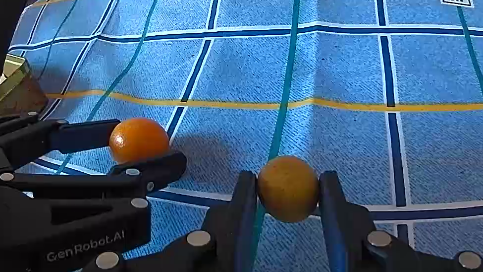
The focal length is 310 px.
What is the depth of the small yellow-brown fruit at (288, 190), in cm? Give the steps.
Actual span: about 2.6 cm
Edges: (288, 155), (288, 222)
Span in pixels = 222 - 155 = 67 px
Distance = focal length * actual span / span in pixels = 310 * 2.6 / 67 = 12.0 cm
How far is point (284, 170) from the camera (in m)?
0.114
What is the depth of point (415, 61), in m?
0.224
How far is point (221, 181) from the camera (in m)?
0.173
